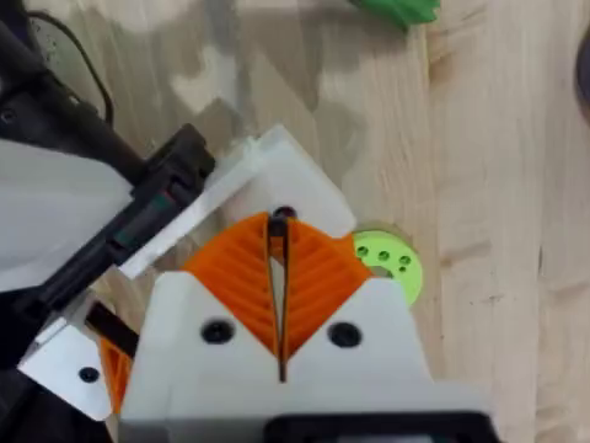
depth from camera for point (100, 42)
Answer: 33.5 cm
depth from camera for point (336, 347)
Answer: 14.2 cm
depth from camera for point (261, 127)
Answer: 36.8 cm
